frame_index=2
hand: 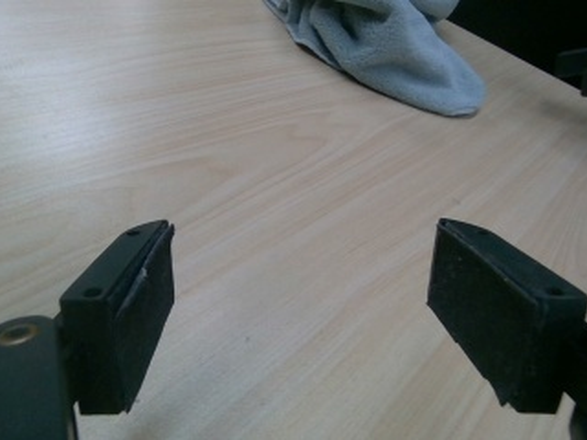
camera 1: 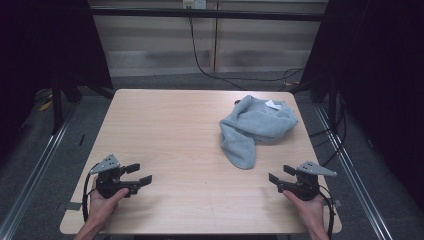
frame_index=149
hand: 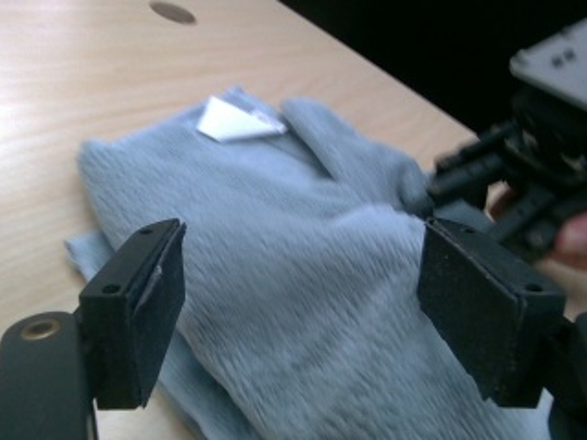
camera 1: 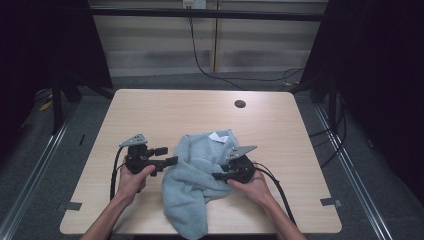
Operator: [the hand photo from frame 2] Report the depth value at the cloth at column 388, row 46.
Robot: 32.7 cm
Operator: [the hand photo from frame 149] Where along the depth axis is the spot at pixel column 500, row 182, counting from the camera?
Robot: 25.9 cm
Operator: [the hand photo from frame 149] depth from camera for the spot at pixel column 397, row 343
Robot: 11.7 cm
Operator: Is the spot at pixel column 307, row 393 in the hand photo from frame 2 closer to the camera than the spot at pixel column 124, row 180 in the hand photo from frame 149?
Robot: yep
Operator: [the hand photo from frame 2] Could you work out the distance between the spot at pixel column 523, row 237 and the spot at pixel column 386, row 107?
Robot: 14.4 cm
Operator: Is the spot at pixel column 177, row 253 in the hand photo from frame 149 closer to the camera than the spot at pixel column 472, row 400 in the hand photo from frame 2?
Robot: yep
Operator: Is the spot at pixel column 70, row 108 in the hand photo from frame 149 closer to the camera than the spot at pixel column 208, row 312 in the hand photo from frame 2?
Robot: nope
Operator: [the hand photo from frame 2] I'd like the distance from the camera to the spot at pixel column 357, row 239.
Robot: 21.5 cm
